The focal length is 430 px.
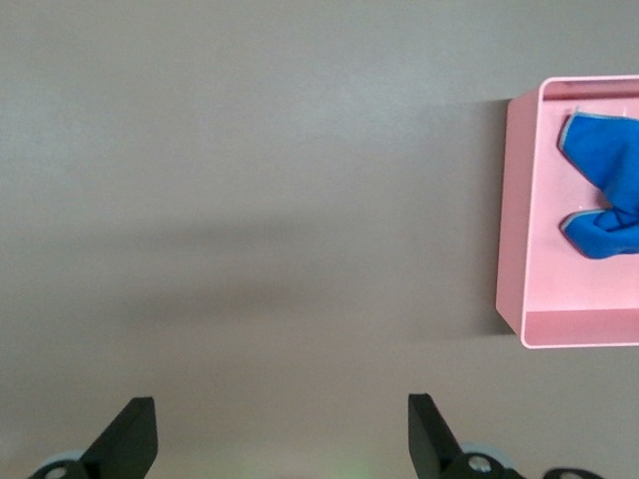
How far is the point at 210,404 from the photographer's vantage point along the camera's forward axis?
0.66 metres

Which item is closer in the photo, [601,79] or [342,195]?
[601,79]

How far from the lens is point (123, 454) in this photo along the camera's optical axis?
12.2cm

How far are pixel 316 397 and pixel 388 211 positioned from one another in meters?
0.31

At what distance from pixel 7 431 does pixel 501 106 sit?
0.90 m

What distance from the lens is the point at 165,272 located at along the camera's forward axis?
619 millimetres

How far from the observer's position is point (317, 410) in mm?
666

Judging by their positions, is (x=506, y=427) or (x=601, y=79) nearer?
(x=601, y=79)

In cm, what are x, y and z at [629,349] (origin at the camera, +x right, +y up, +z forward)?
(47.0, -16.8, 65.0)

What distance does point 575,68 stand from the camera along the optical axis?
1.868ft

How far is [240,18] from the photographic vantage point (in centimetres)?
55.2

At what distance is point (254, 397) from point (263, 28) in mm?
530

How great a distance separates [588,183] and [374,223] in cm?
30.3

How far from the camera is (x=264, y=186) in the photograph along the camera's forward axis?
0.60 m

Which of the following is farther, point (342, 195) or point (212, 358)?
point (212, 358)

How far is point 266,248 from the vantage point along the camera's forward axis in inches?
24.14

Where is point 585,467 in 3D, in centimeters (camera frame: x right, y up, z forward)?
(42.9, -36.9, 69.0)
